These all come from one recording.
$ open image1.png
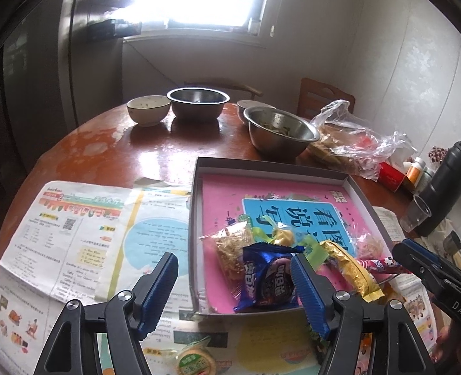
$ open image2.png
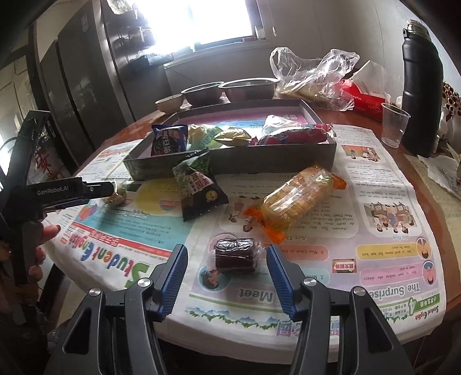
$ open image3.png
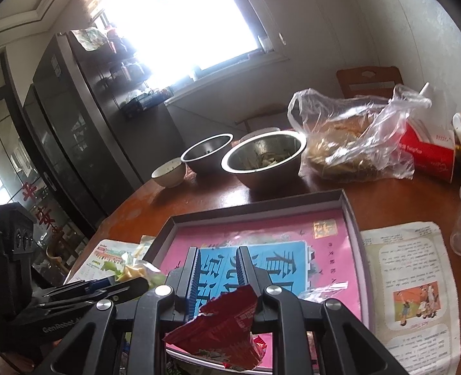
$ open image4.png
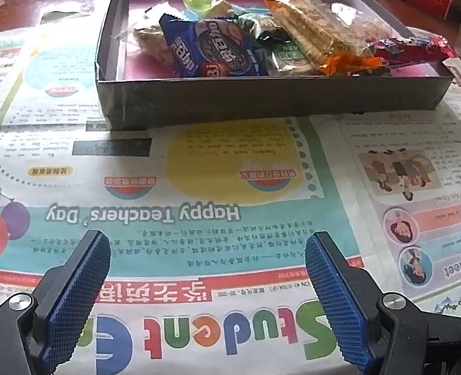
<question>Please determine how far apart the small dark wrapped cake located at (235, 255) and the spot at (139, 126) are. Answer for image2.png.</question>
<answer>0.636 metres</answer>
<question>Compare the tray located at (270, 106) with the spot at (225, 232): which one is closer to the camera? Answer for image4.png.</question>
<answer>The spot at (225, 232)</answer>
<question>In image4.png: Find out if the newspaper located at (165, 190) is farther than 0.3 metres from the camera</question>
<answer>No</answer>
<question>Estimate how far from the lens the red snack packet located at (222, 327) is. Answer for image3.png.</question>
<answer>0.063 metres</answer>
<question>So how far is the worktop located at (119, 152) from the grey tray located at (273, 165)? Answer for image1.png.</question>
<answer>0.299 metres</answer>
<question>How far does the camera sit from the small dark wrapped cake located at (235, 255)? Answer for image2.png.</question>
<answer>0.118 metres</answer>
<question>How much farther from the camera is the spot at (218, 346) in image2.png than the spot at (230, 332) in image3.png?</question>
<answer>0.031 metres</answer>
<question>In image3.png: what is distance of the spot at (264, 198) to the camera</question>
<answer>0.368 metres</answer>
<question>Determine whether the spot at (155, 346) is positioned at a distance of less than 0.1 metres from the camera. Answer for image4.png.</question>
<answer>No</answer>
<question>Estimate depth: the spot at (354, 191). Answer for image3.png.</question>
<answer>0.286 metres</answer>
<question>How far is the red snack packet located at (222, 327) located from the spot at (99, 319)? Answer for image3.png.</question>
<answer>0.048 metres</answer>
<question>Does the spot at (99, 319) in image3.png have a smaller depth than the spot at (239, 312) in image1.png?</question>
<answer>Yes</answer>
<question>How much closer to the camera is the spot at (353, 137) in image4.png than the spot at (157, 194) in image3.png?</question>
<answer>0.351 metres</answer>
